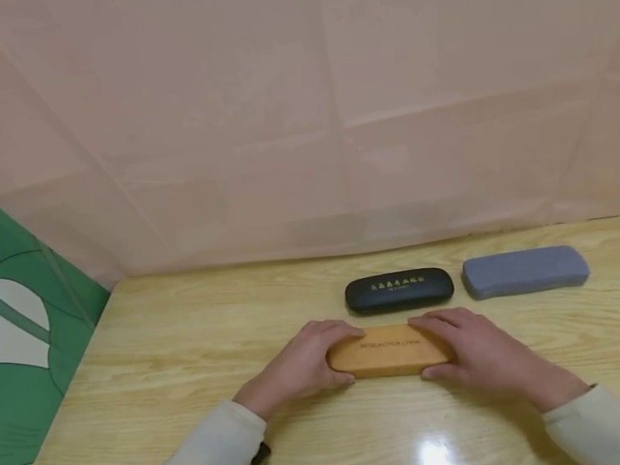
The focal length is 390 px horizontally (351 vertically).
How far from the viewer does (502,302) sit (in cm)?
56.7

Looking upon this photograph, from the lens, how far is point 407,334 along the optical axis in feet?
1.683

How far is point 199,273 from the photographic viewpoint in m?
0.738

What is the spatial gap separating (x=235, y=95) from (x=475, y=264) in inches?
16.59

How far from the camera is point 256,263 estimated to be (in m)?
0.717

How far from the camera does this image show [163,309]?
0.681 metres

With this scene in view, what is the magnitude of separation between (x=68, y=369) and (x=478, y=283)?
635mm

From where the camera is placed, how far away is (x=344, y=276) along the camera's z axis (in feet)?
2.147

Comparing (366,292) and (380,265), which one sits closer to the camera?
(366,292)

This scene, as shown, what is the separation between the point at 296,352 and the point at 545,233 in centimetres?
47.9

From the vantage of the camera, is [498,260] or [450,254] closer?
[498,260]

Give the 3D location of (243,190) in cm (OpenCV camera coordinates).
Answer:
(-9.5, -6.6, 56.7)

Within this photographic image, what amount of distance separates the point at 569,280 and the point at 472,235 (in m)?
0.177

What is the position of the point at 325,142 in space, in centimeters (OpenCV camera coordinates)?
(1.9, -12.5, 50.4)

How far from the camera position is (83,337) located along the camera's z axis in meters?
0.644

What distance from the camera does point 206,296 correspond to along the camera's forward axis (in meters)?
0.682

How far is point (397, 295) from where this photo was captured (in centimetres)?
56.8

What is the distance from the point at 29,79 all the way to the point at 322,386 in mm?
508

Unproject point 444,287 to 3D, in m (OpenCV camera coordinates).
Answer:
(0.196, 0.089, 0.572)

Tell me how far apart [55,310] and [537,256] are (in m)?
0.726

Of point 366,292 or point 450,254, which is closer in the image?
point 366,292
